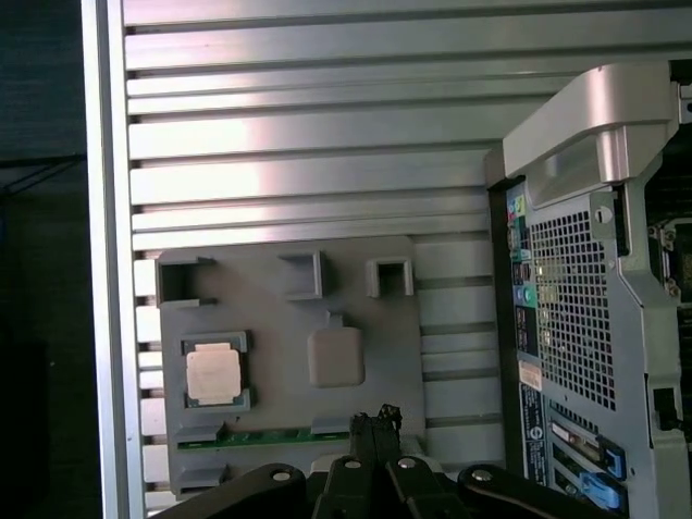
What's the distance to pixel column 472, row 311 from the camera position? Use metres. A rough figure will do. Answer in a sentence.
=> In this image, the depth of pixel column 472, row 311 is roughly 0.37 metres.
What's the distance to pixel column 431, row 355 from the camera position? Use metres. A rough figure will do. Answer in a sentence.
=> In this image, the depth of pixel column 431, row 355 is roughly 0.37 metres.
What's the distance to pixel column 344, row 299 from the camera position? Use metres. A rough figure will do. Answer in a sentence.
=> In this image, the depth of pixel column 344, row 299 is roughly 0.37 metres.
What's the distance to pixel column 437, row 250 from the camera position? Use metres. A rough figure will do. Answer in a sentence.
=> In this image, the depth of pixel column 437, row 250 is roughly 0.37 metres.
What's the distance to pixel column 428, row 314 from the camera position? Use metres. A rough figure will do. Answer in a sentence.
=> In this image, the depth of pixel column 428, row 314 is roughly 0.37 metres.
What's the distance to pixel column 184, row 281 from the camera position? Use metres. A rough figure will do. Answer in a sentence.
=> In this image, the depth of pixel column 184, row 281 is roughly 0.36 metres.
